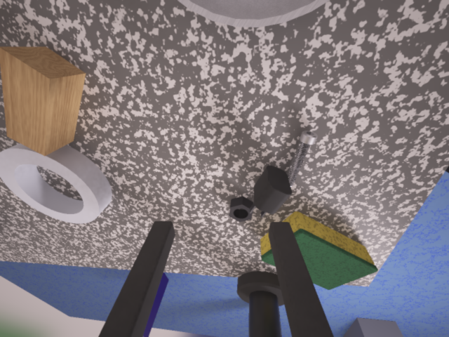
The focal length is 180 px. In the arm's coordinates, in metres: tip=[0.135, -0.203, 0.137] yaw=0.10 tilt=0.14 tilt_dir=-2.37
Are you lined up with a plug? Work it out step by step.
Plug: at (271, 190)
Going straight down, the gripper lands at: (230, 173)
Offset right in the picture ≈ 0.038 m
Offset up in the picture ≈ 0.011 m, ignoring height (the point only appears below the landing spot because of the viewpoint)
Picture right, in the arm's axes = (cos(yaw), sin(yaw)) = (cos(0.10), sin(0.10)) = (0.995, 0.100)
Picture up, in the arm's axes = (-sin(yaw), cos(yaw)) = (-0.100, 0.995)
Move = offset right · picture right + offset up · picture up = 0.038 · (0.995, 0.100) + 0.011 · (-0.100, 0.995) = (0.037, 0.015) m
Target = tip + move = (0.135, -0.203) + (0.037, 0.015) = (0.172, -0.188) m
Length of the move = √(0.037² + 0.015²) = 0.040 m
Lined up (within 0.02 m)? 0.040 ≥ 0.02, so no
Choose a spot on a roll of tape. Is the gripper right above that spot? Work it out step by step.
Roll of tape: at (48, 196)
Going straight down, the gripper lands at: (230, 173)
Offset right in the picture ≈ -0.237 m
Offset up in the picture ≈ -0.047 m
Picture right, in the arm's axes = (cos(yaw), sin(yaw)) = (cos(0.10), sin(0.10)) = (0.995, 0.100)
Picture up, in the arm's axes = (-sin(yaw), cos(yaw)) = (-0.100, 0.995)
Move = offset right · picture right + offset up · picture up = -0.237 · (0.995, 0.100) + (-0.047) · (-0.100, 0.995) = (-0.231, -0.070) m
Target = tip + move = (0.135, -0.203) + (-0.231, -0.070) = (-0.096, -0.273) m
Length of the move = √((-0.231)² + (-0.070)²) = 0.241 m
Lined up (within 0.02 m)? 0.241 ≥ 0.02, so no
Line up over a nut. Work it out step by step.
Nut: at (240, 213)
Going straight down, the gripper lands at: (230, 173)
Offset right in the picture ≈ 0.014 m
Offset up in the picture ≈ -0.054 m
Picture right, in the arm's axes = (cos(yaw), sin(yaw)) = (cos(0.10), sin(0.10)) = (0.995, 0.100)
Picture up, in the arm's axes = (-sin(yaw), cos(yaw)) = (-0.100, 0.995)
Move = offset right · picture right + offset up · picture up = 0.014 · (0.995, 0.100) + (-0.054) · (-0.100, 0.995) = (0.019, -0.052) m
Target = tip + move = (0.135, -0.203) + (0.019, -0.052) = (0.154, -0.255) m
Length of the move = √(0.019² + (-0.052)²) = 0.055 m
Lined up already (within 0.02 m)? 0.055 ≥ 0.02, so no
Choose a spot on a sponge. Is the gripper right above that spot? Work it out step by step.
Sponge: at (325, 253)
Going straight down, the gripper lands at: (230, 173)
Offset right in the picture ≈ 0.107 m
Offset up in the picture ≈ -0.076 m
Picture right, in the arm's axes = (cos(yaw), sin(yaw)) = (cos(0.10), sin(0.10)) = (0.995, 0.100)
Picture up, in the arm's axes = (-sin(yaw), cos(yaw)) = (-0.100, 0.995)
Move = offset right · picture right + offset up · picture up = 0.107 · (0.995, 0.100) + (-0.076) · (-0.100, 0.995) = (0.114, -0.065) m
Target = tip + move = (0.135, -0.203) + (0.114, -0.065) = (0.249, -0.268) m
Length of the move = √(0.114² + (-0.065)²) = 0.131 m
Lined up (within 0.02 m)? 0.131 ≥ 0.02, so no
